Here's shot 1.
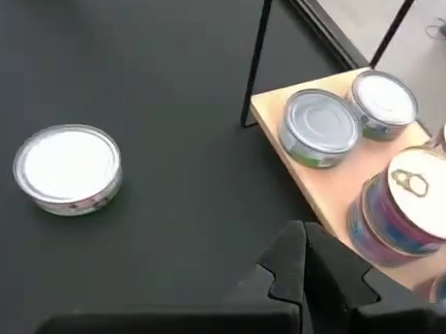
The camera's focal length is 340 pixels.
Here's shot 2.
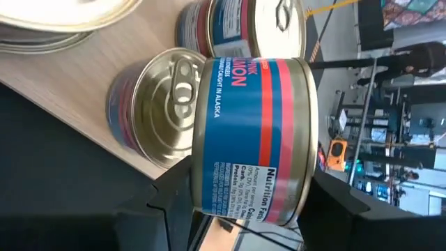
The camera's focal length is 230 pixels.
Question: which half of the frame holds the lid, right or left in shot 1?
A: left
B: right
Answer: B

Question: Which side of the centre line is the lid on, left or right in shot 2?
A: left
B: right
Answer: A

